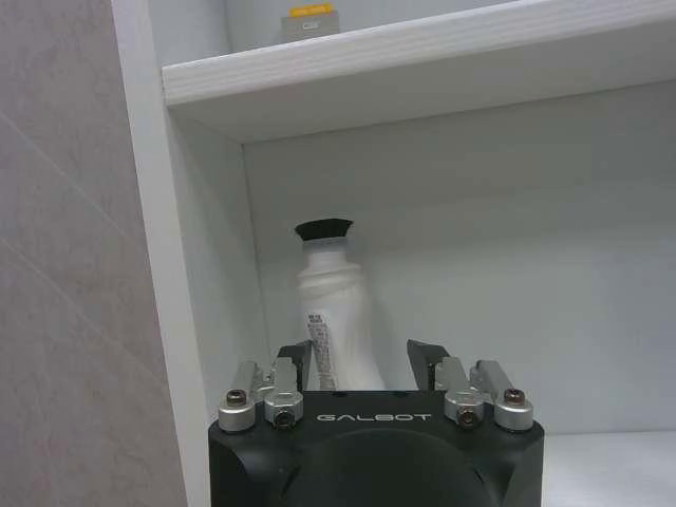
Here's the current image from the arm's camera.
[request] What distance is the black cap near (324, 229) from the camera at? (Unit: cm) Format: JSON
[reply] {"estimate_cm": 22.2}
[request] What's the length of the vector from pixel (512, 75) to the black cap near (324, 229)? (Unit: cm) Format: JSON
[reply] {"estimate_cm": 11.7}
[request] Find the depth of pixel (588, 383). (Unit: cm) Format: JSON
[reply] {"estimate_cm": 25.6}
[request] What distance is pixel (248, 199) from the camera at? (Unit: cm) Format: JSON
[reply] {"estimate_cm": 27.4}
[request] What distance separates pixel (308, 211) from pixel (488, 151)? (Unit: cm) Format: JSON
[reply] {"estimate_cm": 11.8}
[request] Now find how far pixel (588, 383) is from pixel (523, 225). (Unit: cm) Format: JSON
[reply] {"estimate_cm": 10.7}
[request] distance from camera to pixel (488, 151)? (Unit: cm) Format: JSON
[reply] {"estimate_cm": 25.3}
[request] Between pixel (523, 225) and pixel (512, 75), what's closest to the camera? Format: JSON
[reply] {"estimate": "pixel (512, 75)"}
